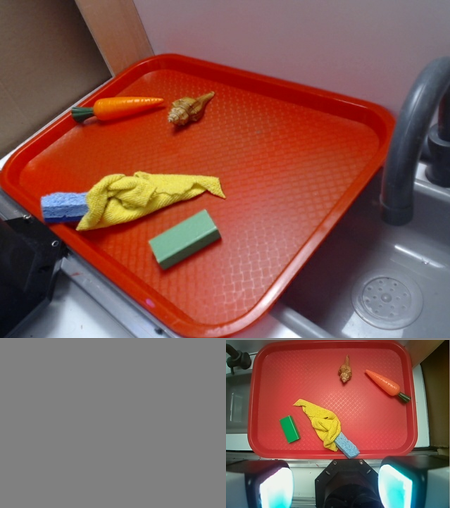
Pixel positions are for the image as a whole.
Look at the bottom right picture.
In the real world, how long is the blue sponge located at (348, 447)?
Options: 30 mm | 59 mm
59 mm
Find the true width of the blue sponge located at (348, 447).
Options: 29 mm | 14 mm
29 mm
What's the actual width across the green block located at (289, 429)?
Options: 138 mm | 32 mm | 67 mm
32 mm
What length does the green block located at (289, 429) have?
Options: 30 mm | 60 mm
60 mm
